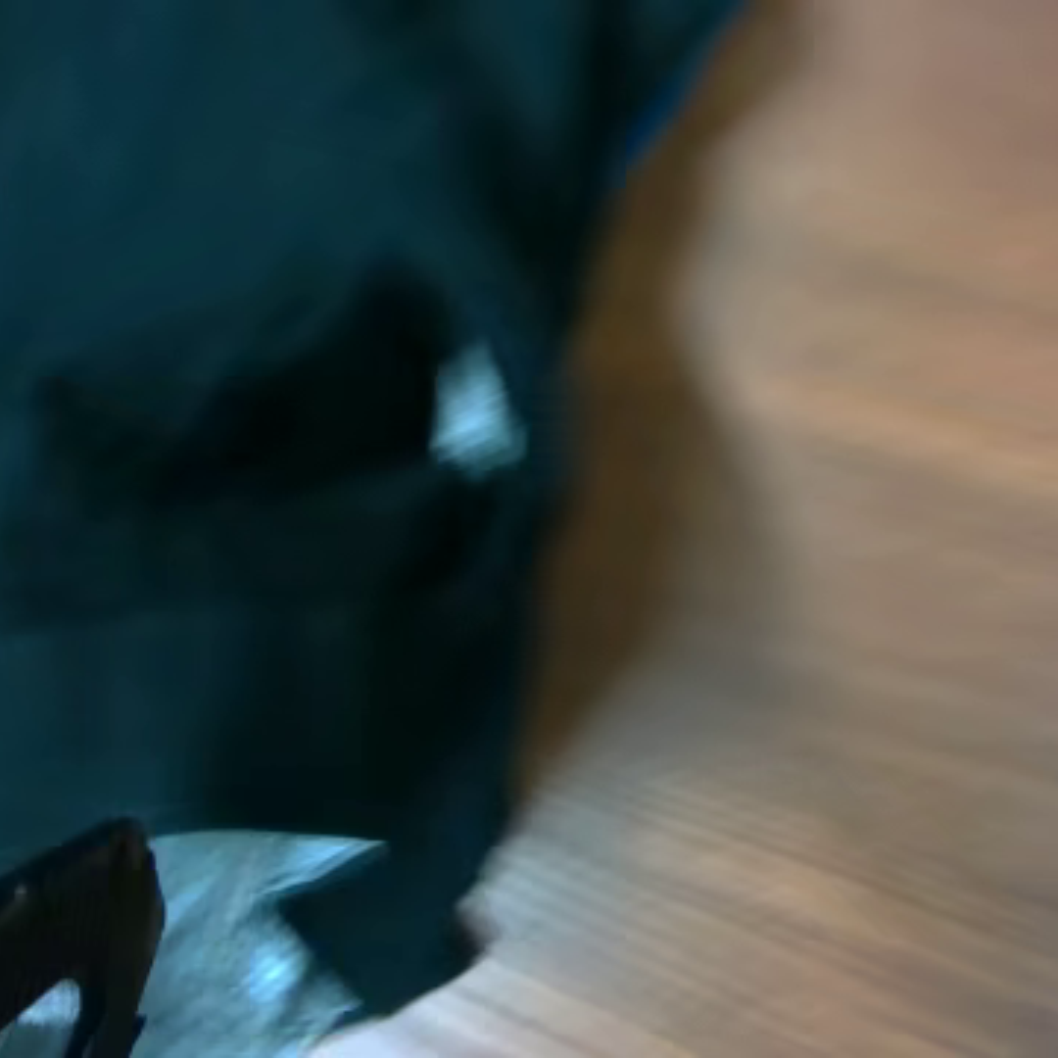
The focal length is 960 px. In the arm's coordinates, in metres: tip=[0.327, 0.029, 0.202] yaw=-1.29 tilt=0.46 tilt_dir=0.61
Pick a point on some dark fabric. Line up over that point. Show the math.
Dark fabric: at (139, 586)
Spot straight below the gripper: (732, 623)
Gap right in the picture ≈ -0.170 m
Gap up in the picture ≈ 0.013 m
Picture right, in the arm's axes = (cos(yaw), sin(yaw)) = (cos(-1.29), sin(-1.29)) = (0.277, -0.961)
Picture up, in the arm's axes = (-sin(yaw), cos(yaw)) = (0.961, 0.277)
Move = gap right × picture right + gap up × picture up = -0.170 × (0.277, -0.961) + 0.013 × (0.961, 0.277) = (-0.035, 0.167) m
Goal = tip + move = (0.327, 0.029) + (-0.035, 0.167) = (0.292, 0.196) m
Distance to move = √((-0.035)² + 0.167²) = 0.171 m
Lined up before the move (within 0.02 m)? 0.171 ≥ 0.02, so no
